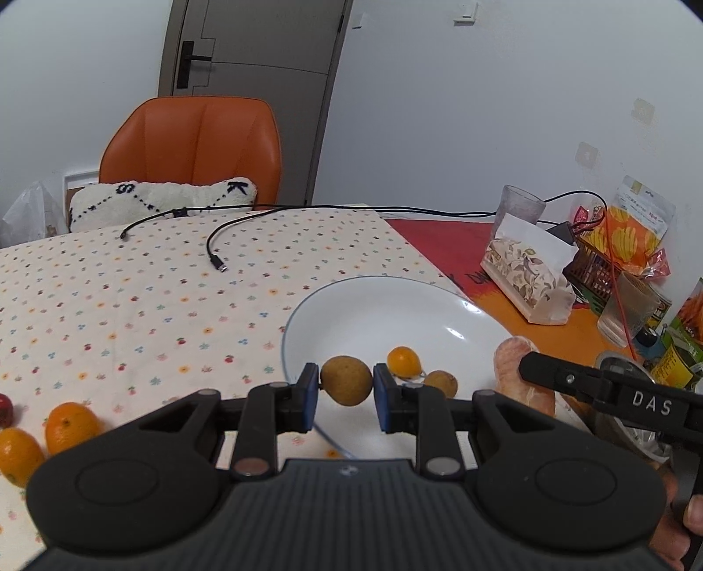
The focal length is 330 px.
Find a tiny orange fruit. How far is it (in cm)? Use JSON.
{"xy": [404, 361], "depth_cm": 24.2}
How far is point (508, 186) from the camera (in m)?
0.454
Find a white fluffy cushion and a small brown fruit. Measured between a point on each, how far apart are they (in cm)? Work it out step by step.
White fluffy cushion: at (96, 205), depth ≈ 54.7 cm
Small brown fruit: at (345, 377), depth ≈ 14.9 cm
Offset across the image ≈ 60.6 cm
Depth offset = 54.7 − 14.9 = 39.8 cm
Total distance = √(offset across the image² + depth offset²) = √(60.6² + 39.8²) = 72.5 cm
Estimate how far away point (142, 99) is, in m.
1.070
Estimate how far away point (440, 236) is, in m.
0.541
